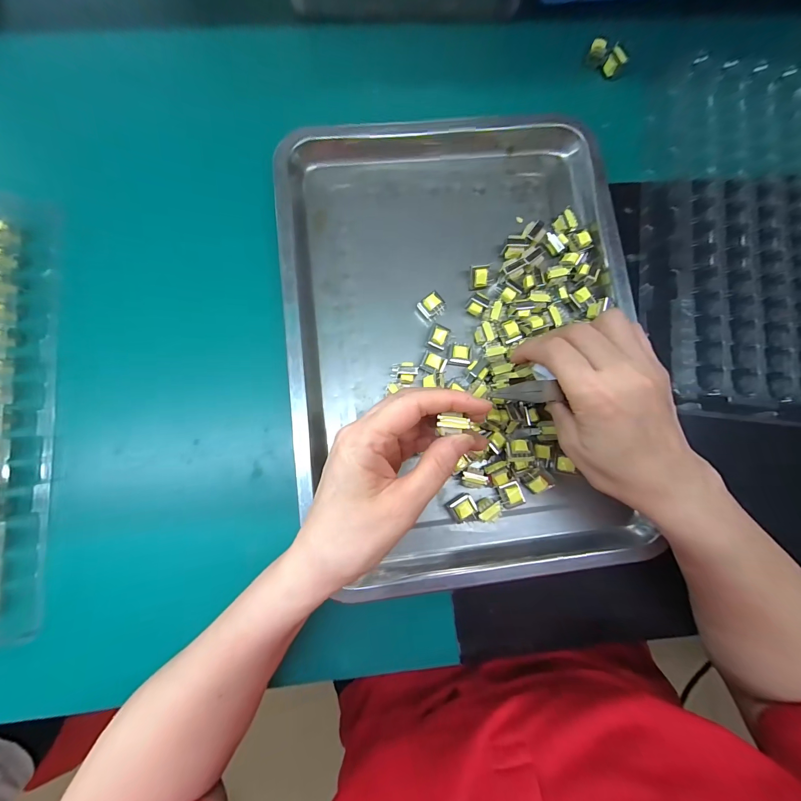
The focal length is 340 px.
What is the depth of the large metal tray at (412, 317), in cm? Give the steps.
Opposite edges: (466, 119), (466, 589)
True size ≈ 39.5 cm
Apparent size = 589 − 119 = 470 px
Distance from the camera = focal length × true size ÷ apparent size = 340 × 39.5 ÷ 470 = 28.6 cm
